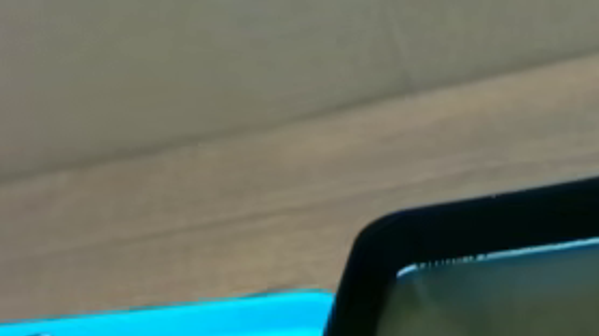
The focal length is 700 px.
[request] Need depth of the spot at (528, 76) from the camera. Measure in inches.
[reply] roughly 22.8 inches
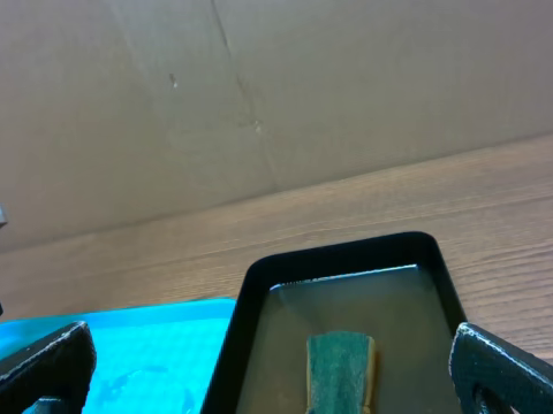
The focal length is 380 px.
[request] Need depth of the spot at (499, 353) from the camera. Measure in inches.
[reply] roughly 3.0 inches
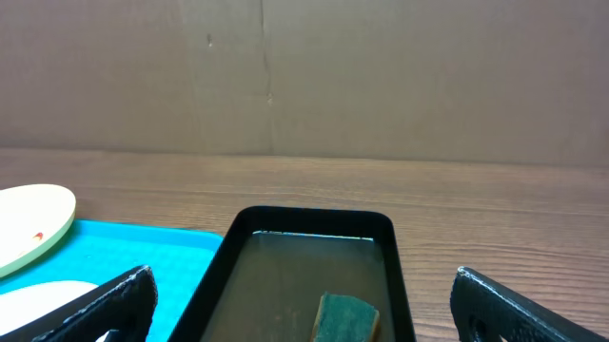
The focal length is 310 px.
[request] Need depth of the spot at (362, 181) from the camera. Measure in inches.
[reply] roughly 20.9 inches
